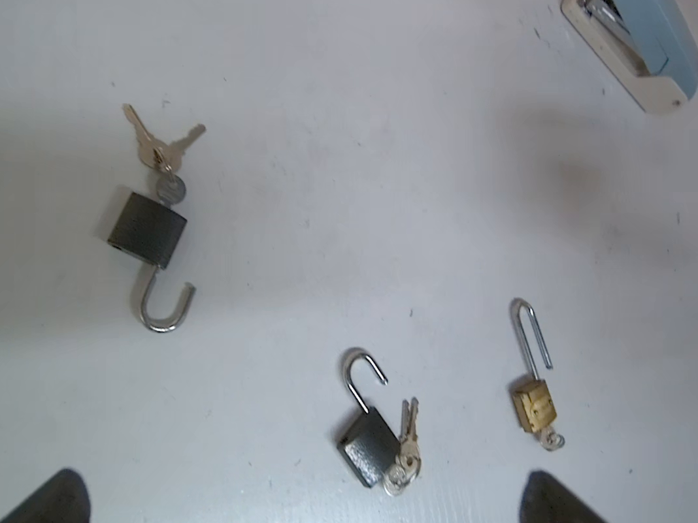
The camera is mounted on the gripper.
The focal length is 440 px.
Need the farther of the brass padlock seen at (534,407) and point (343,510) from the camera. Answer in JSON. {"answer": "brass padlock seen at (534,407)"}
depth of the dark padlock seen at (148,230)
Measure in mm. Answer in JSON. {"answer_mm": 218}
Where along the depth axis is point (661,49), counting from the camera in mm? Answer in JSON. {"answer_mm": 436}
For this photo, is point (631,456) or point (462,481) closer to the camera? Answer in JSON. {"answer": "point (462,481)"}
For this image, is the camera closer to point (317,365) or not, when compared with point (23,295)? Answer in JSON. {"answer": false}
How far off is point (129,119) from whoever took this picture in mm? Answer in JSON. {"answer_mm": 234}
